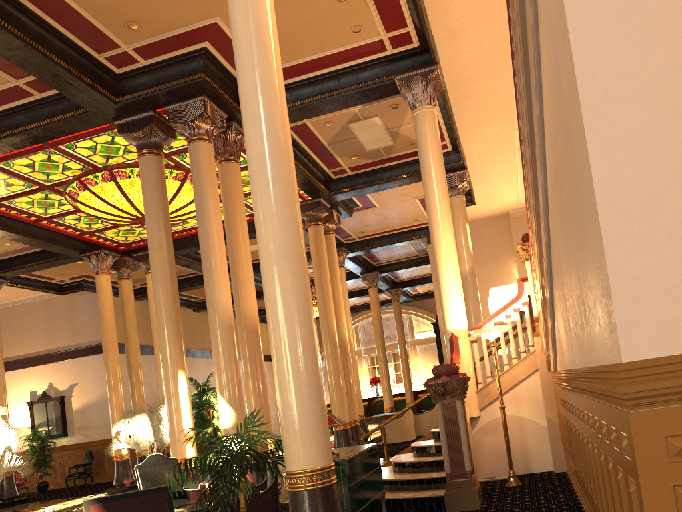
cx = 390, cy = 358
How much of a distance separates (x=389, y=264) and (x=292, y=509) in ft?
58.8

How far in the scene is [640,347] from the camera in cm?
236

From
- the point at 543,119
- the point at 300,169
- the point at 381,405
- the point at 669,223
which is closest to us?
the point at 669,223

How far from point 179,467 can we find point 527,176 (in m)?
3.90

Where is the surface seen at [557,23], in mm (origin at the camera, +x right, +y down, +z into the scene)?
(787, -1584, 2736)

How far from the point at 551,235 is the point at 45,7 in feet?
20.3

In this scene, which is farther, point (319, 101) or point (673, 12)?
point (319, 101)

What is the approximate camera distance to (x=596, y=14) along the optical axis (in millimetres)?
2441

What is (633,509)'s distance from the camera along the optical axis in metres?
2.51

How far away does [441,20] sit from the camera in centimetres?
792

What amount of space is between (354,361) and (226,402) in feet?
30.1

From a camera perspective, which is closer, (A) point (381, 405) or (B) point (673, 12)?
(B) point (673, 12)

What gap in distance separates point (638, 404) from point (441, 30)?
754cm

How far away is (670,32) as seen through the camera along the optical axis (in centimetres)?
237

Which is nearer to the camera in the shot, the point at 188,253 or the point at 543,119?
the point at 543,119

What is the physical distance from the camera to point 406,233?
1752 centimetres

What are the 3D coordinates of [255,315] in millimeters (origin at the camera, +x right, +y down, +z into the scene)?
(-2041, -674, 8965)

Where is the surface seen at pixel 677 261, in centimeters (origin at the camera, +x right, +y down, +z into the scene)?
(117, -40, 234)

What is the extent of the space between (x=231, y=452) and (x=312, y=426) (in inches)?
27.9

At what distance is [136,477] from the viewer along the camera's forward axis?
6479 millimetres

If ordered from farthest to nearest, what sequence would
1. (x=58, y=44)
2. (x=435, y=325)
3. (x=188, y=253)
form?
(x=435, y=325), (x=188, y=253), (x=58, y=44)

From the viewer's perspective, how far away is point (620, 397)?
243 cm

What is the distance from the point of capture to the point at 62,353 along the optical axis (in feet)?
60.9
